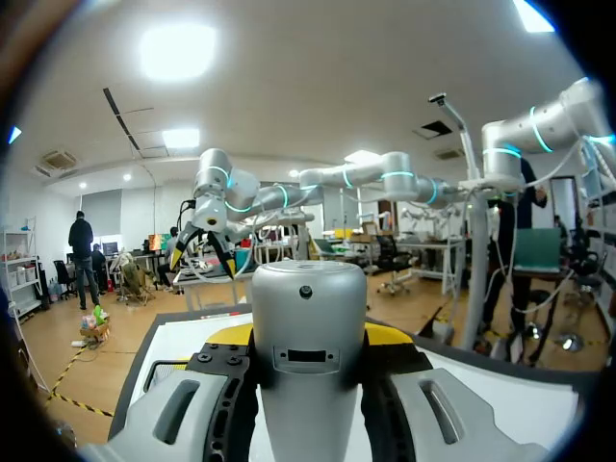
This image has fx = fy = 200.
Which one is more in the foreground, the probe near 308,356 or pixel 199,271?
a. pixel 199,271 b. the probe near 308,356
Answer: b
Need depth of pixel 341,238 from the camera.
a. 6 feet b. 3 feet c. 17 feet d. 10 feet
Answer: c
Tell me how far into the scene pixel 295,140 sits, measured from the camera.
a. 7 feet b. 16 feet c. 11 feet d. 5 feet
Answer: c
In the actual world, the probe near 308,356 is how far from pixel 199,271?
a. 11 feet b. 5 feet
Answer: b
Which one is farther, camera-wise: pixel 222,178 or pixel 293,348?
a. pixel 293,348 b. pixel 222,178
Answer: b
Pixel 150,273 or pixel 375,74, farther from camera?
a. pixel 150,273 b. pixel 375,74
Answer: a
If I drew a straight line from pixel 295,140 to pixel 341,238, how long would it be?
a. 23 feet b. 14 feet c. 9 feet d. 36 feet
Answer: c
